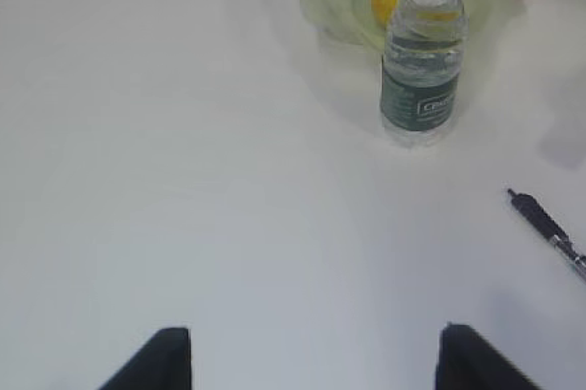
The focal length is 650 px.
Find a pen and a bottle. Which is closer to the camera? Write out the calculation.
Pen: pixel (525, 203), depth ≈ 51.0 cm
Bottle: pixel (427, 27), depth ≈ 44.9 cm
Comparison: 44.9 < 51.0
Closer: bottle
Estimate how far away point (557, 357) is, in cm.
45.5
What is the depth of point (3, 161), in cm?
58.4
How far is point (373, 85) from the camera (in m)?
0.596
